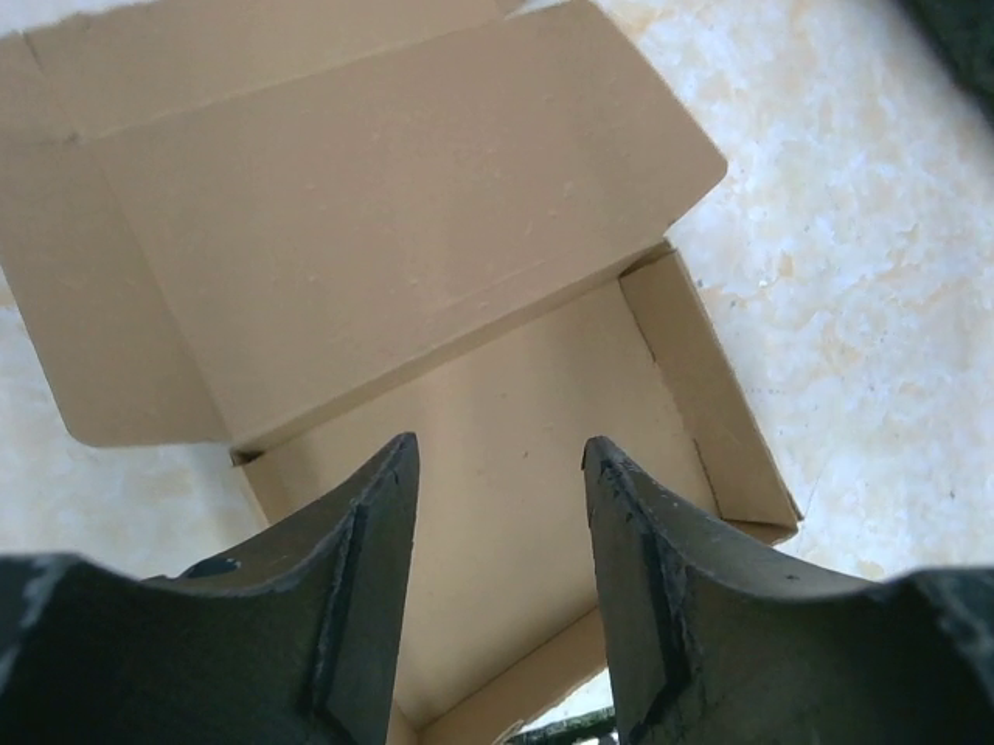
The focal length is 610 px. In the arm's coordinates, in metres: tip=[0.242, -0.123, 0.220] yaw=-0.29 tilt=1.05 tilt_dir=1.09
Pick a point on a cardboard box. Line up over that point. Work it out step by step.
Cardboard box: pixel (308, 228)
Where the gripper would land: (396, 459)
Gap right in the image ≈ -0.054 m
Gap up in the image ≈ 0.114 m
Image right, in the arm's axes = (cos(yaw), sin(yaw)) = (cos(-0.29), sin(-0.29)) = (0.958, -0.286)
Image up, in the arm's axes = (-sin(yaw), cos(yaw)) = (0.286, 0.958)
Move = gap right × image right + gap up × image up = -0.054 × (0.958, -0.286) + 0.114 × (0.286, 0.958) = (-0.019, 0.125) m
Target = tip + move = (0.242, -0.123) + (-0.019, 0.125) = (0.223, 0.002) m
Length of the move = √((-0.019)² + 0.125²) = 0.126 m
Lined up already (within 0.02 m)? 0.126 ≥ 0.02, so no
